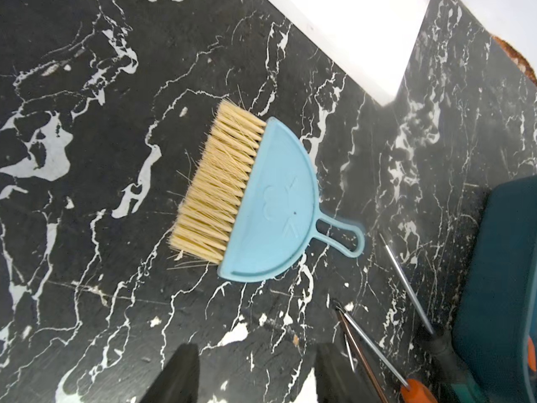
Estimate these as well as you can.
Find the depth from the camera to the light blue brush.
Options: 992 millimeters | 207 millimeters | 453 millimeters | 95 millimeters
207 millimeters
